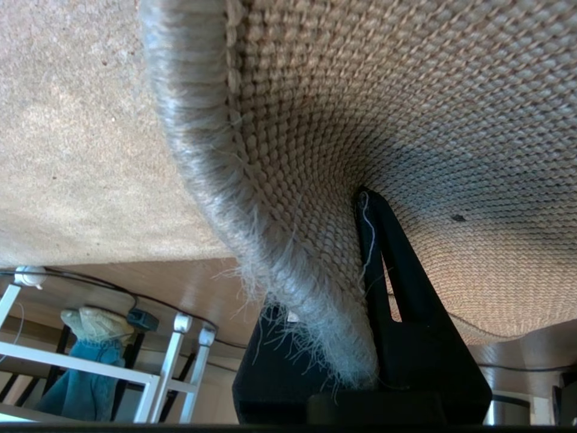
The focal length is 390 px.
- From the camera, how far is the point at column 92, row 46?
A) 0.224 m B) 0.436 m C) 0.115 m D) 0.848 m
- A) 0.224 m
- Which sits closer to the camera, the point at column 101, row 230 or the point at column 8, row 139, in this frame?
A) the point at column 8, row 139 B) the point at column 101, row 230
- A) the point at column 8, row 139
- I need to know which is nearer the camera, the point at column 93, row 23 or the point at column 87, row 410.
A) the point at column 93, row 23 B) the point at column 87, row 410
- A) the point at column 93, row 23
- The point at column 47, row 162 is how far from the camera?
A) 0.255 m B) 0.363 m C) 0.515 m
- B) 0.363 m
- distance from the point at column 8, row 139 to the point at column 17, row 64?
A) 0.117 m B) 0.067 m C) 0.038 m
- A) 0.117 m
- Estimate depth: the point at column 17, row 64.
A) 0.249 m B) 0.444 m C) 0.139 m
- A) 0.249 m
